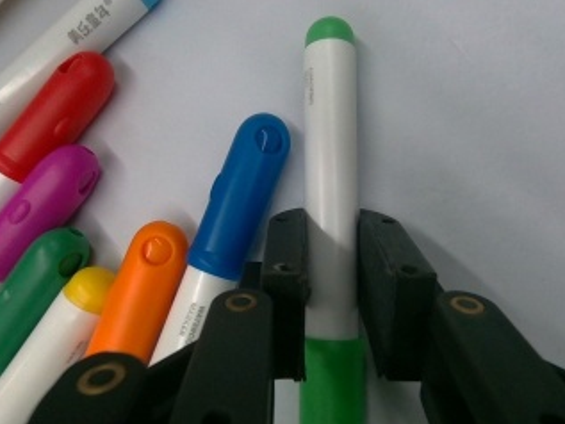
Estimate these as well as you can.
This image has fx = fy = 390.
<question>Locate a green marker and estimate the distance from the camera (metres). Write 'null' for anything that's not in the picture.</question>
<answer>328,166, 0.09 meters</answer>
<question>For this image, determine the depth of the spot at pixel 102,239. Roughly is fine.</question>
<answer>0.13 meters</answer>
